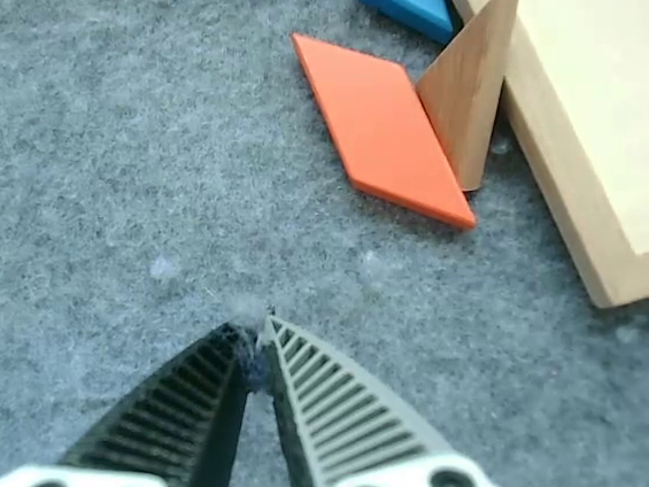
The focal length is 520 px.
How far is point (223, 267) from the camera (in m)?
0.15
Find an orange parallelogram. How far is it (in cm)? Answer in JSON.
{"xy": [394, 161], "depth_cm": 14.1}
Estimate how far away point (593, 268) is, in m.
0.13
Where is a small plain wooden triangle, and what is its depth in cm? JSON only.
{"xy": [458, 90], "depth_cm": 13.9}
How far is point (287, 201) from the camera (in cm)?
15.4
